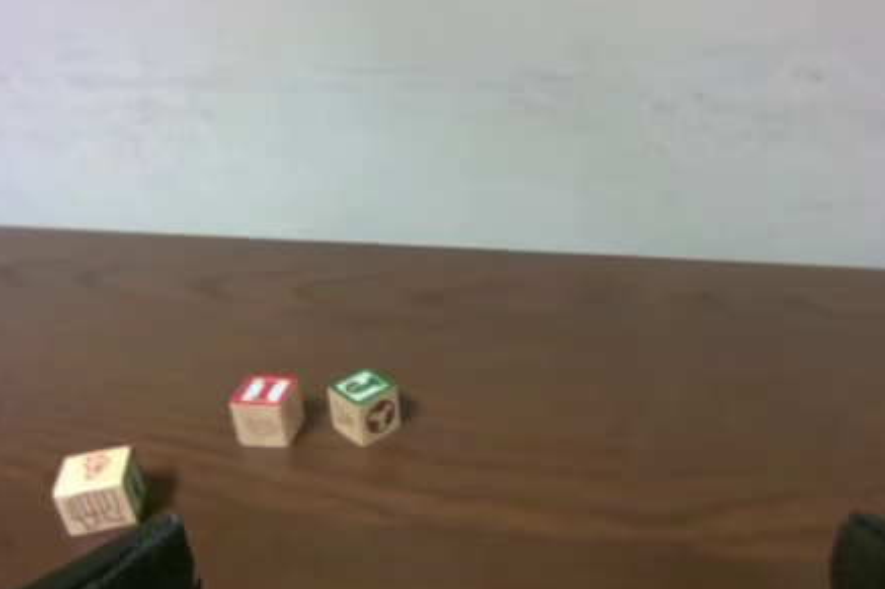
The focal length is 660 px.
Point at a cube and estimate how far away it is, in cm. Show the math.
Position in the image: (100, 478)
Endpoints: (91, 451), (106, 529)
Size in pixels = √((106 - 91)² + (529 - 451)²) = 79 px
Real size ≈ 3.9 cm
Depth = focal length · real size / size in pixels = 660 · 3.9 / 79 = 32.6 cm
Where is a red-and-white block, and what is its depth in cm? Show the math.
Position in the image: (268, 409)
Endpoints: (231, 410), (302, 410)
Size in pixels = 302 - 231 = 71 px
Real size ≈ 3.9 cm
Depth = focal length · real size / size in pixels = 660 · 3.9 / 71 = 36.3 cm
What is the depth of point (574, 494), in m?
0.349
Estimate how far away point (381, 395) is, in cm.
37.7
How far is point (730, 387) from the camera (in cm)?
43.7
